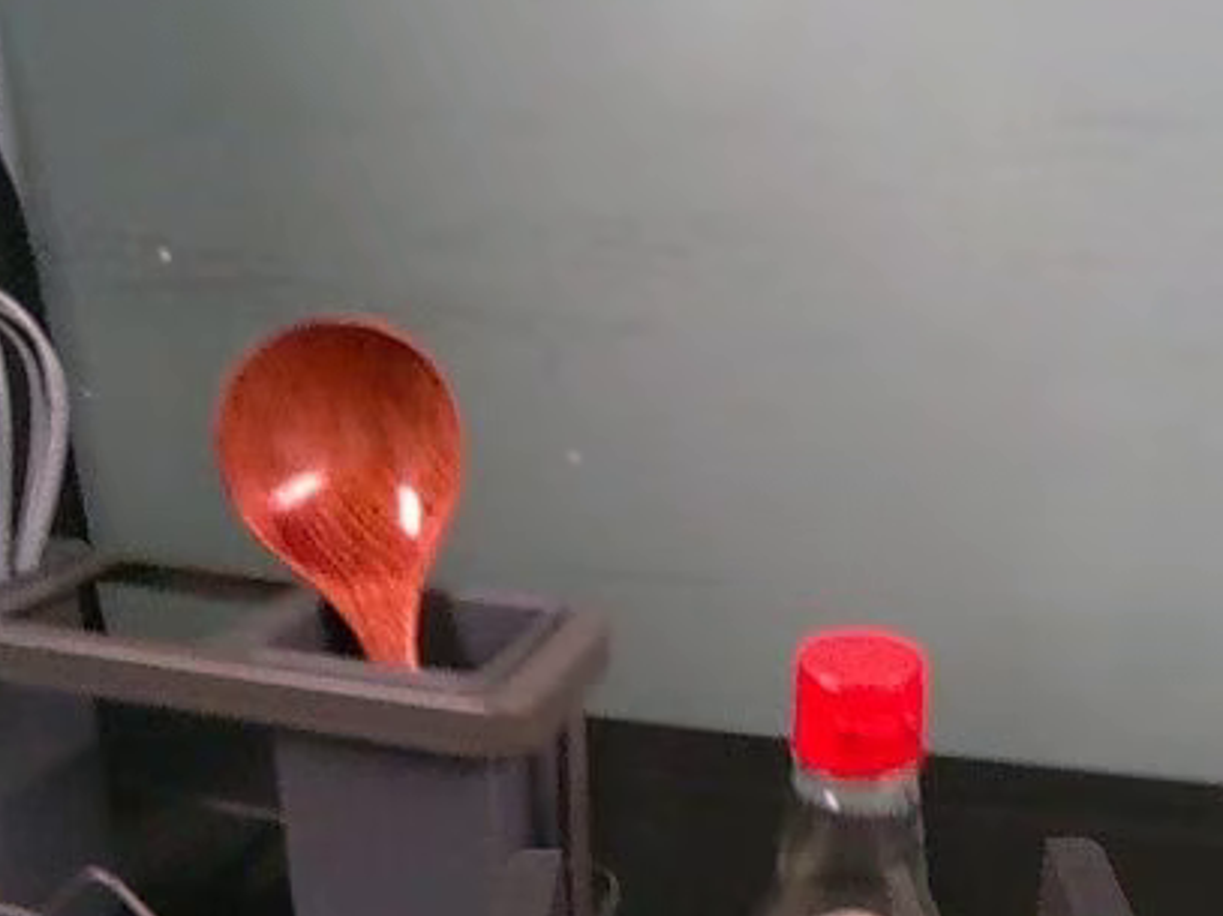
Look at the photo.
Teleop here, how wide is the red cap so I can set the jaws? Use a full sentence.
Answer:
The real-world width of the red cap is close to 2.7 centimeters.
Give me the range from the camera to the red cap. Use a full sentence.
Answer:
The distance from the camera to the red cap is 25.0 centimeters.
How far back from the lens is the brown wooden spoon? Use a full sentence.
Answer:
From where the picture was taken, the brown wooden spoon is about 30.6 centimeters away.
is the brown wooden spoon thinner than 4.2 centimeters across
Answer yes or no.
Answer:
No
